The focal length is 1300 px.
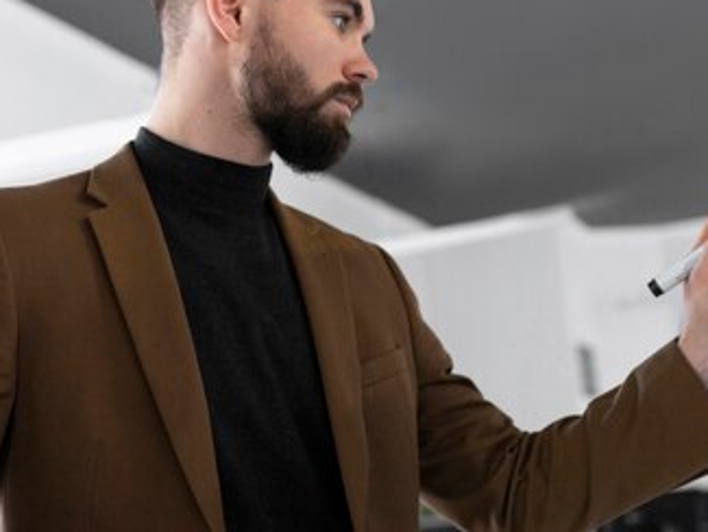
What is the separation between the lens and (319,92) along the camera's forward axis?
136 cm

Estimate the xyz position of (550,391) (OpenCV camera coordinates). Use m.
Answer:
(1.23, 0.79, 8.19)

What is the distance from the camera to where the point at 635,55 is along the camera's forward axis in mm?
5897

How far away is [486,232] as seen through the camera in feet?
23.8

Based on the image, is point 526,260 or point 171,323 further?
point 526,260

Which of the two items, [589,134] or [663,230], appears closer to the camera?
[589,134]

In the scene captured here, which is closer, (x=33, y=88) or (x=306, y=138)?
(x=306, y=138)

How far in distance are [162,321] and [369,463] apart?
9.7 inches

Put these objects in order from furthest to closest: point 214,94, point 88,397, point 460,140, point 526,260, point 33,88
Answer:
point 526,260 → point 460,140 → point 33,88 → point 214,94 → point 88,397

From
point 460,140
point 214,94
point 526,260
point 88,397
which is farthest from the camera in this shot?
point 526,260

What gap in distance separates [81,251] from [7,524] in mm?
260

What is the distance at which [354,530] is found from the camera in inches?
47.4

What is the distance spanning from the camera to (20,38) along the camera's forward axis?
15.2ft

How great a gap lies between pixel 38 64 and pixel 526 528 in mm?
3805

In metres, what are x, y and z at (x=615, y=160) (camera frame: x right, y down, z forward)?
(1.51, -0.61, 7.58)

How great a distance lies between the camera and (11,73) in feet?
15.1

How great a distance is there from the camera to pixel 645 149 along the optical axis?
7400 mm

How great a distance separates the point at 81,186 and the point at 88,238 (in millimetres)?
84

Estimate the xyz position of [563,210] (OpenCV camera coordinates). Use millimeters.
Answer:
(1387, -368, 8687)

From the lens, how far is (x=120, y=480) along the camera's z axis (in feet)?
3.75

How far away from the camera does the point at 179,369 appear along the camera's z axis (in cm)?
118

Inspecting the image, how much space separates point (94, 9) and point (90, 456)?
3.76 meters

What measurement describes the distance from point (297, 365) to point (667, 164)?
6790 mm
